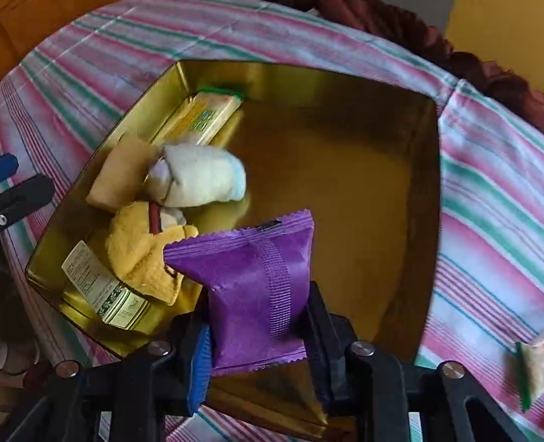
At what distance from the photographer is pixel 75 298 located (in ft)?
0.72

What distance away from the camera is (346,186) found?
266 mm

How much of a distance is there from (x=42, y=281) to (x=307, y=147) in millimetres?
268

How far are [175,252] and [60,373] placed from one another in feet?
0.17

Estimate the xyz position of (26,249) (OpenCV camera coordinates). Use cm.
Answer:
(-27.2, 3.5, 26.3)

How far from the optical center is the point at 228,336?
9.9cm

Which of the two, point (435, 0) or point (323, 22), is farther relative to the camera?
point (435, 0)

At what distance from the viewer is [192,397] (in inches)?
2.71

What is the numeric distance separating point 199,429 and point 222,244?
0.540 feet

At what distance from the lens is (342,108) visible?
0.30 metres

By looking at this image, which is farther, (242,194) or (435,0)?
(435,0)

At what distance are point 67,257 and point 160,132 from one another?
0.16m

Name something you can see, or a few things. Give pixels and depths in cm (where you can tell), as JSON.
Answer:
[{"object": "gold tin tray", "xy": [346, 178], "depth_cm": 27.0}, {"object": "green-and-yellow bar", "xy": [200, 118], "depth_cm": 28.9}, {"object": "plush toy", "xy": [146, 248], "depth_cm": 19.5}, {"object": "striped tablecloth", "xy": [531, 218]}, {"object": "purple packet", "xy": [256, 283], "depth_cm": 9.6}]

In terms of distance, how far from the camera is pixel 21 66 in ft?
1.73

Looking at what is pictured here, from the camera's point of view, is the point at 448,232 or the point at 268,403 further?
the point at 448,232

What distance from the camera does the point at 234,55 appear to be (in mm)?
384

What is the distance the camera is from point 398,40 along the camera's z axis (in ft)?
1.40

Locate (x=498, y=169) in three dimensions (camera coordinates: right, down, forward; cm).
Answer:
(24.5, -5.2, 26.4)
